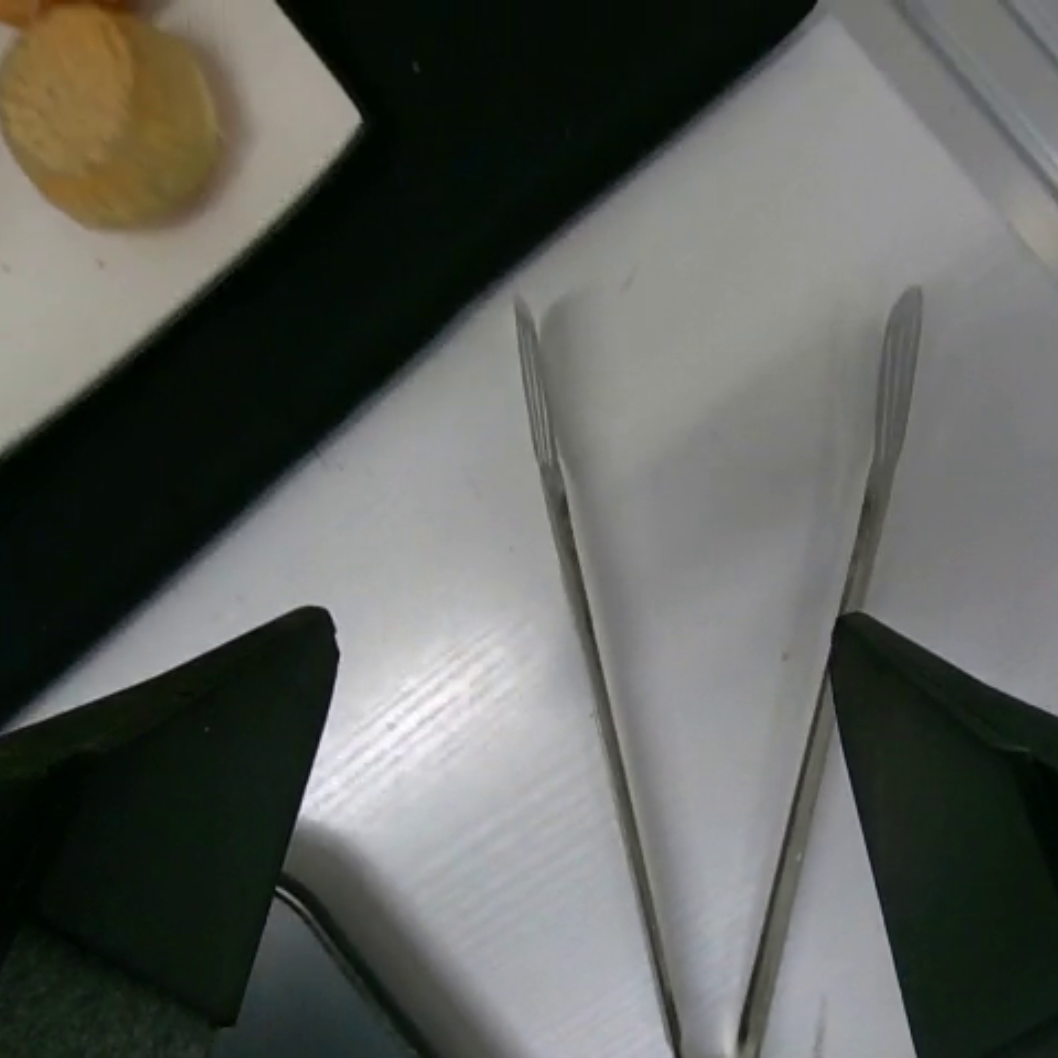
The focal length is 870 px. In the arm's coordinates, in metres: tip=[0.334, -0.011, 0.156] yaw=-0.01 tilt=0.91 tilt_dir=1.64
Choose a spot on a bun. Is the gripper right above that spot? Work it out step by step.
Bun: at (109, 89)
Going straight down, the gripper lands at: (641, 594)
Gap right in the image ≈ -0.154 m
Gap up in the image ≈ 0.150 m
Image right, in the arm's axes = (cos(yaw), sin(yaw)) = (cos(-0.01), sin(-0.01)) = (1.000, -0.010)
Image up, in the arm's axes = (-sin(yaw), cos(yaw)) = (0.010, 1.000)
Move = gap right · image right + gap up · image up = -0.154 · (1.000, -0.010) + 0.150 · (0.010, 1.000) = (-0.152, 0.152) m
New position = tip + move = (0.334, -0.011) + (-0.152, 0.152) = (0.182, 0.141) m
Distance to move = √((-0.152)² + 0.152²) = 0.215 m
Lined up (within 0.02 m)? 0.215 ≥ 0.02, so no
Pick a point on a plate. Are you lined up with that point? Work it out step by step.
Plate: at (42, 333)
Going straight down, the gripper lands at: (641, 594)
Gap right in the image ≈ -0.200 m
Gap up in the image ≈ 0.087 m
Image right, in the arm's axes = (cos(yaw), sin(yaw)) = (cos(-0.01), sin(-0.01)) = (1.000, -0.010)
Image up, in the arm's axes = (-sin(yaw), cos(yaw)) = (0.010, 1.000)
Move = gap right · image right + gap up · image up = -0.200 · (1.000, -0.010) + 0.087 · (0.010, 1.000) = (-0.199, 0.089) m
New position = tip + move = (0.334, -0.011) + (-0.199, 0.089) = (0.135, 0.078) m
Distance to move = √((-0.199)² + 0.089²) = 0.218 m
Lined up (within 0.02 m)? 0.218 ≥ 0.02, so no
